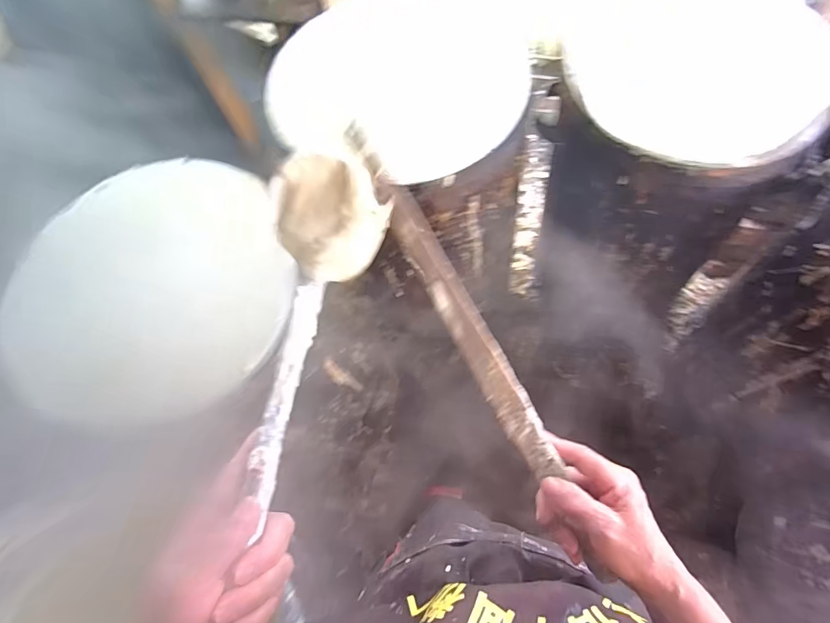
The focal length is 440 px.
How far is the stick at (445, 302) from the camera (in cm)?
36.4
